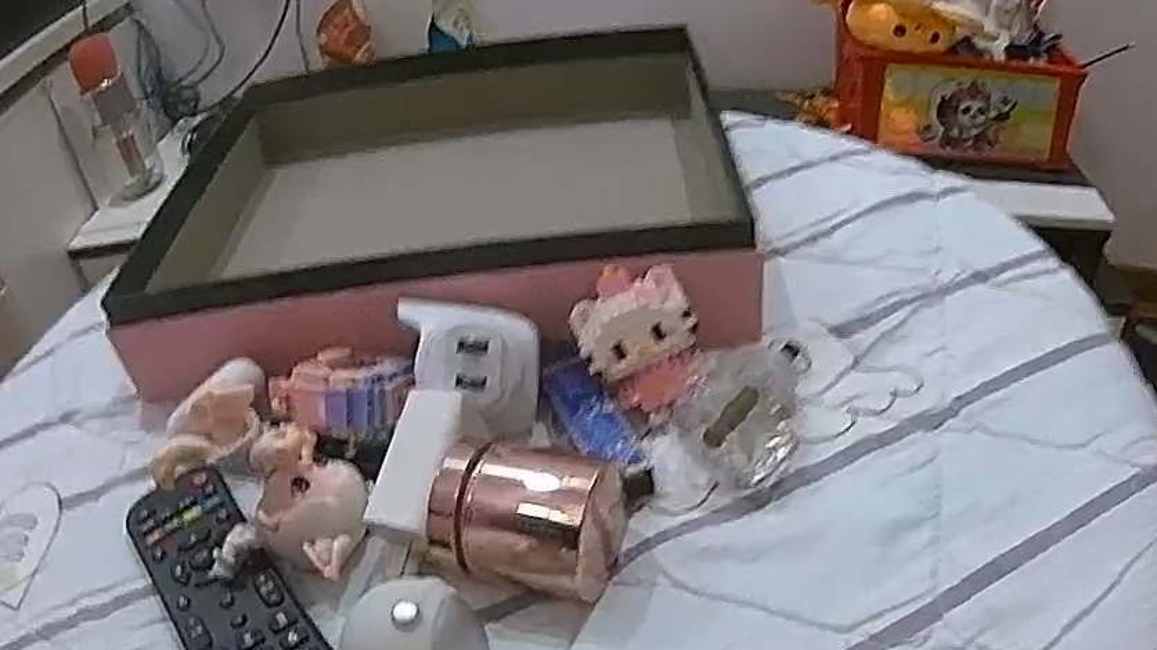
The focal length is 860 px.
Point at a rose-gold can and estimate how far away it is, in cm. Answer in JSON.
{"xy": [532, 517], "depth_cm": 25.1}
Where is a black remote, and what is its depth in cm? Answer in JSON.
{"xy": [255, 629], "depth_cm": 25.7}
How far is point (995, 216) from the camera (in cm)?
40.0
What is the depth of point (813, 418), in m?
0.32
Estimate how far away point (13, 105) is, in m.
0.91
